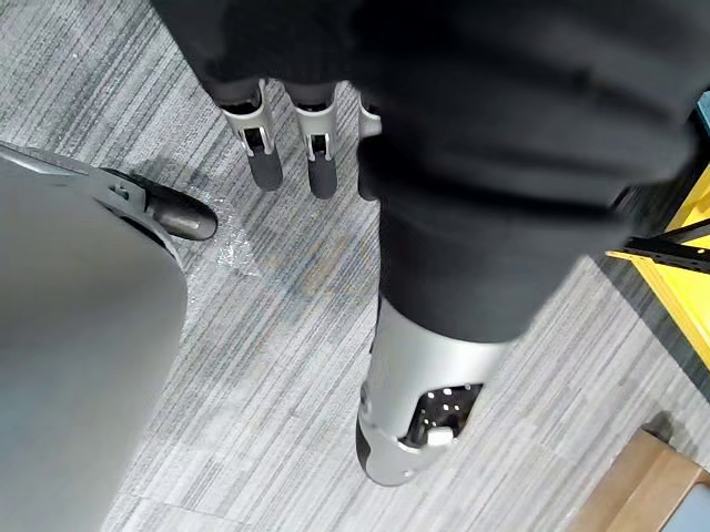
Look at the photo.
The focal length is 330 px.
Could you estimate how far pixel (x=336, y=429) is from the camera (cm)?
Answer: 77.3
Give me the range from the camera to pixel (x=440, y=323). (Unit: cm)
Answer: 10.0
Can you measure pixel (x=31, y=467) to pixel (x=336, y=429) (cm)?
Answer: 70.2
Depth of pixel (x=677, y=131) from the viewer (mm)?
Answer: 65
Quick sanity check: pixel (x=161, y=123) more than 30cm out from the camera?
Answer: Yes.
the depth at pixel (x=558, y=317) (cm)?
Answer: 83.7
